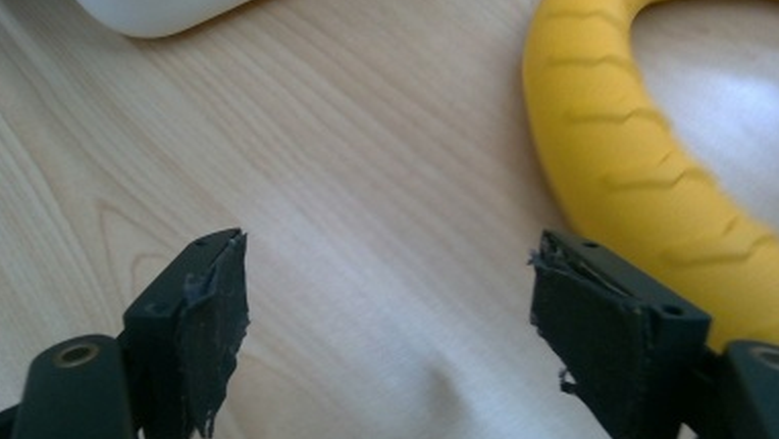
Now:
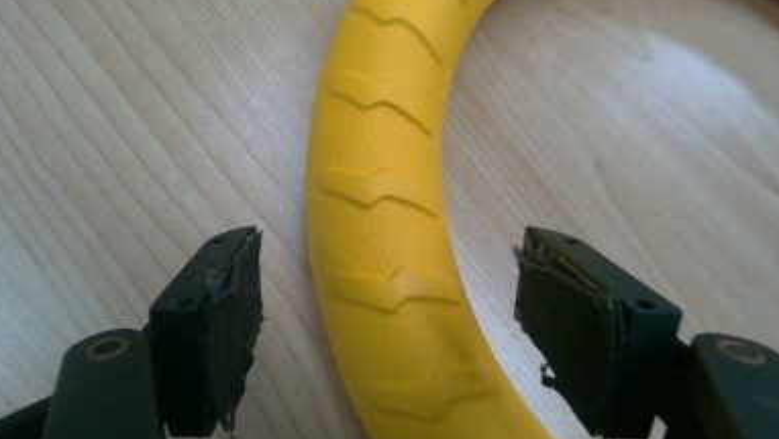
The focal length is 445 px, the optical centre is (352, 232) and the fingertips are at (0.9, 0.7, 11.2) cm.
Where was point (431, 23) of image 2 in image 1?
[618, 13]
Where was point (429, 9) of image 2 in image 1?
[614, 3]
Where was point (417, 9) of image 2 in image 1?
[607, 3]
